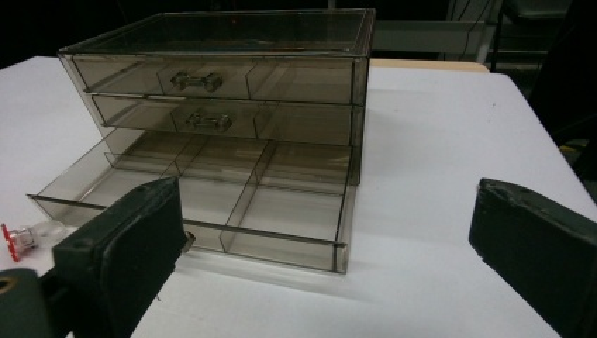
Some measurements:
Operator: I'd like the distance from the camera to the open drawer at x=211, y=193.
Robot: 249 mm, roughly.
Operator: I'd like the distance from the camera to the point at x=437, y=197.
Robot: 230 mm, roughly.
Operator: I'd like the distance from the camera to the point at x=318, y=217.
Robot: 221 mm, roughly.
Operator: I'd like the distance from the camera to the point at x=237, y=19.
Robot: 300 mm, roughly.
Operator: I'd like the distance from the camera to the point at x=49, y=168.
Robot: 295 mm, roughly.
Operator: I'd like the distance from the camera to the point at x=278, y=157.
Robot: 279 mm, roughly.
